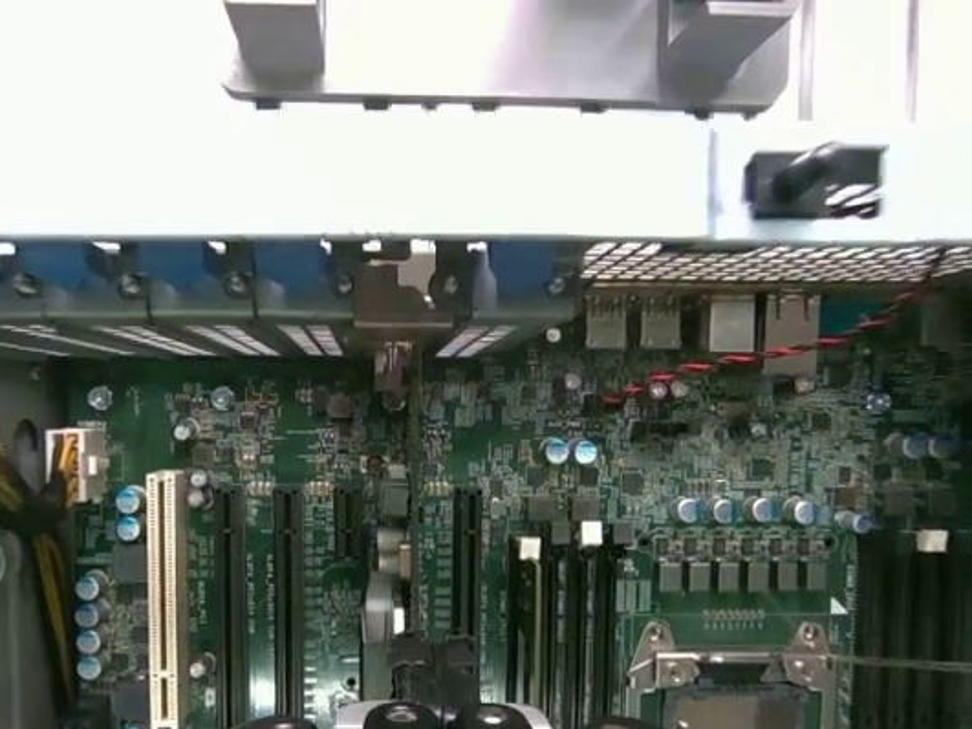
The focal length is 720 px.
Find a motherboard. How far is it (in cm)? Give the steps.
Position in the image: (637, 526)
Edge pixels: (77, 540), (865, 567)
Size in the image = sqrt((865 - 77)^2 + (567 - 540)^2) = 788 px
True size: about 27.6 cm
Distance = focal length * true size / size in the image = 720 * 27.6 / 788 = 25.2 cm
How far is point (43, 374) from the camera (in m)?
0.24
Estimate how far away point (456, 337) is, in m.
0.18
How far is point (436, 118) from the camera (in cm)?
9.6
